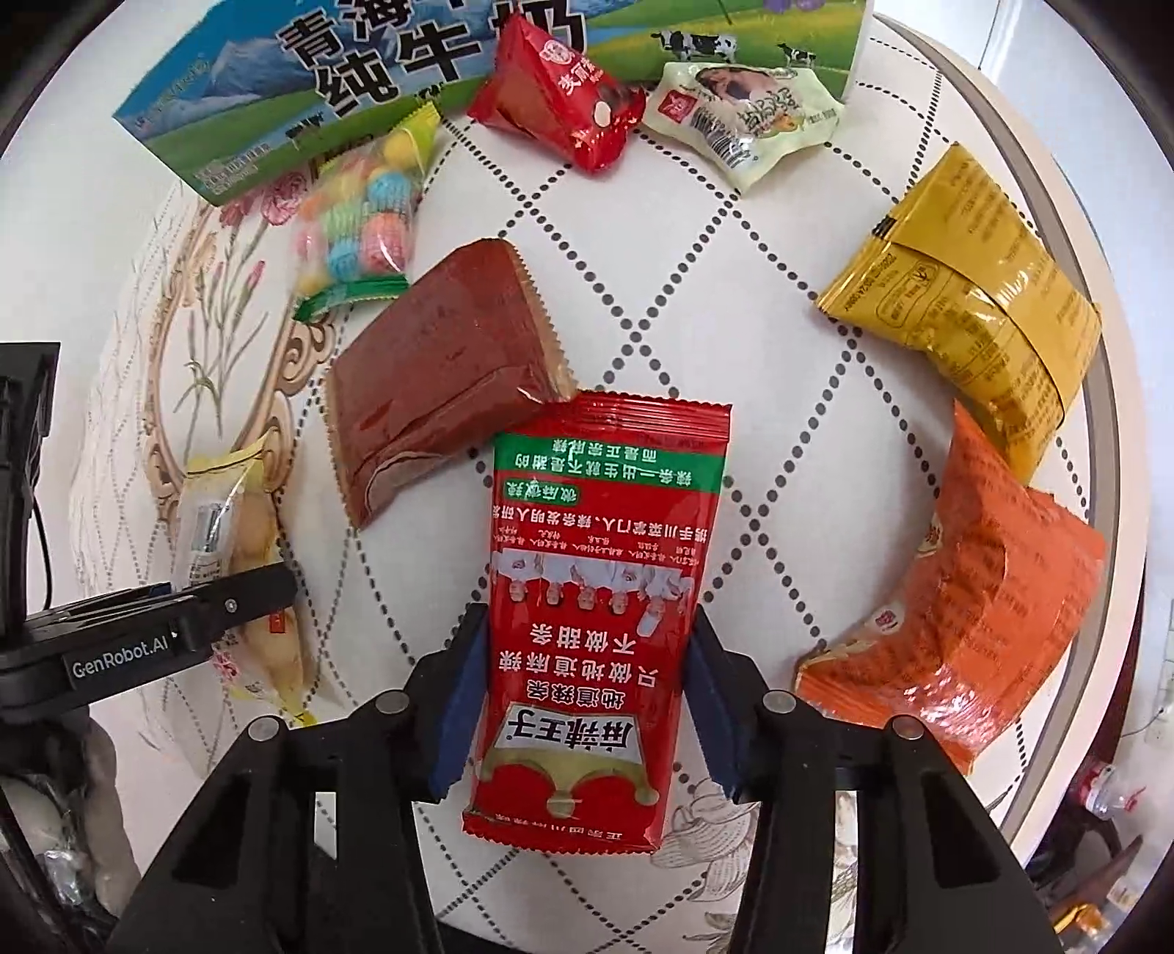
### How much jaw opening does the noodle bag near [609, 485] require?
2.0 in wide.

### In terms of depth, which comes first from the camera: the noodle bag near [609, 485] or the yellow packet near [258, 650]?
The closer one is the noodle bag.

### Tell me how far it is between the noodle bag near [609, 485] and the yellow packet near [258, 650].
About 6.6 in.

